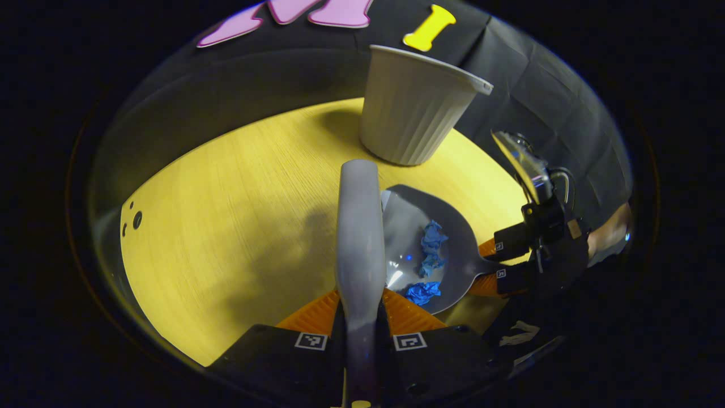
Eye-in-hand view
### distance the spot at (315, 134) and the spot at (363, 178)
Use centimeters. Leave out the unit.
26.1

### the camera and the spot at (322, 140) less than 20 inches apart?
yes

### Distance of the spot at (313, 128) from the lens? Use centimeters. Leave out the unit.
34.7

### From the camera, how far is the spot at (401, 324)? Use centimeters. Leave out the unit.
8.5

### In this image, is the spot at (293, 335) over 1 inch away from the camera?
yes

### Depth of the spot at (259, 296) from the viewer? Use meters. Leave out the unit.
0.175

